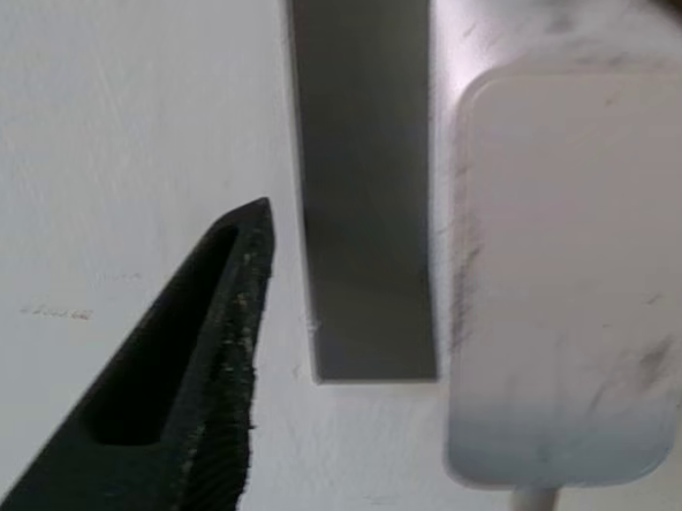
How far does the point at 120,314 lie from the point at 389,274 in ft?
0.18

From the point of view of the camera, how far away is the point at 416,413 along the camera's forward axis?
0.16 m

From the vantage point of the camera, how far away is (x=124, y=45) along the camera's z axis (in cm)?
12.4

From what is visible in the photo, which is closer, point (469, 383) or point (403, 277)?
point (469, 383)

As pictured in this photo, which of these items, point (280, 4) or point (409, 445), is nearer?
point (280, 4)

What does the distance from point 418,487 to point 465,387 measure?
0.09 m

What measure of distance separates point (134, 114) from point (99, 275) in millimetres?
34

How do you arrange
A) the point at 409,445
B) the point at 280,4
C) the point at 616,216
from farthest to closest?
the point at 409,445 → the point at 280,4 → the point at 616,216

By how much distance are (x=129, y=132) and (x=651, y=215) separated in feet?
0.30

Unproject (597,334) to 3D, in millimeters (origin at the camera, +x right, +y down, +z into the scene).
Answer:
(29, 9, 81)

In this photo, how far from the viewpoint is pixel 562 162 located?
7.1 centimetres

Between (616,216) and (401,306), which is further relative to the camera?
(401,306)

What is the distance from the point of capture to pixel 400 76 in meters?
0.12

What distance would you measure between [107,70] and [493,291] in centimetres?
8.0

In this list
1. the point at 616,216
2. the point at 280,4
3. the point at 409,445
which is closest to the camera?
the point at 616,216

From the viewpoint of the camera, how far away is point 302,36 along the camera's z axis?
0.11m

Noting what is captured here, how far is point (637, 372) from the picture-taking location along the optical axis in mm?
83

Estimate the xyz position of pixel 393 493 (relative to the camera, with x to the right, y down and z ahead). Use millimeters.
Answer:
(12, 54, 167)

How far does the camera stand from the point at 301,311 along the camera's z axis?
146 mm

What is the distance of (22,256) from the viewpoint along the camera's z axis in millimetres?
145

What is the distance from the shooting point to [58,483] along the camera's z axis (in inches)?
2.81

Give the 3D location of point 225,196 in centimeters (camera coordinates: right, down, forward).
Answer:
(-2.0, -1.1, 13.5)
